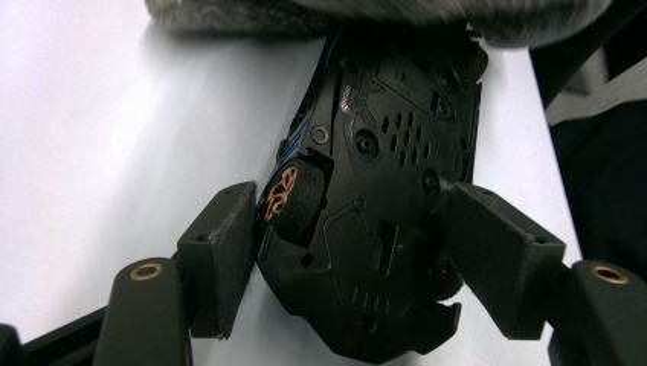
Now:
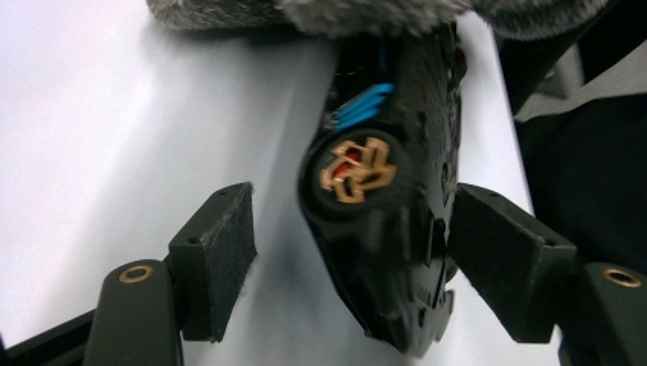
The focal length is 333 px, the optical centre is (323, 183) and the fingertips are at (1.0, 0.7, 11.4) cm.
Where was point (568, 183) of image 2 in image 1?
[604, 191]
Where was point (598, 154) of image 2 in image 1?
[636, 161]
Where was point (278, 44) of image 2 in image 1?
[285, 43]
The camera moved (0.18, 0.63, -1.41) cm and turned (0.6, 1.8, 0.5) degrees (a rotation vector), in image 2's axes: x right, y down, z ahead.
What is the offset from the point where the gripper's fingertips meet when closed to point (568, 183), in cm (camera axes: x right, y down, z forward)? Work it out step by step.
Same point in image 1: (604, 191)
Lens distortion: small
Without the rotation = (604, 191) rotated by (-0.6, -1.8, -0.5) degrees = (587, 192)
Shift in x = 587 - 568 = 19 px
Pixels from centre = 587 - 323 = 264 px
Depth = (focal length * move right - pixels from centre * move ahead) / shift = (333 * 0.18 - 264 * (-1.41)) / 19 = (59.94 - (-372.24)) / 19 = 432.18 / 19 = 22.7 cm
Right of the camera ≈ 16.9 cm
Down from the camera ≈ 0.0 cm
From the fingertips = (right, down, depth) - fingertips = (16.9, 0.0, 22.7) - (1.0, 0.7, 11.4) = (15.9, -0.7, 11.3) cm
Between the fingers? no
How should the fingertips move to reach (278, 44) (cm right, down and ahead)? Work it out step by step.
Same point in image 1: (285, 43)
Lens distortion: small
Without the rotation = (285, 43) rotated by (-0.6, -1.8, -0.5) degrees = (273, 47)
Shift in x = 273 - 278 = -5 px, too small to triangulate
Depth ≈ 16.8 cm
Right of the camera = (x - centre x) * depth / focal length = (278 - 323) * 16.8 / 333 = -2.3 cm
Down from the camera = (y - centre y) * depth / focal length = (44 - 183) * 16.8 / 333 = -7.0 cm
From the fingertips = (right, down, depth) - fingertips = (-2.3, -7.0, 16.8) - (1.0, 0.7, 11.4) = (-3.3, -7.7, 5.4) cm
Between the fingers? no
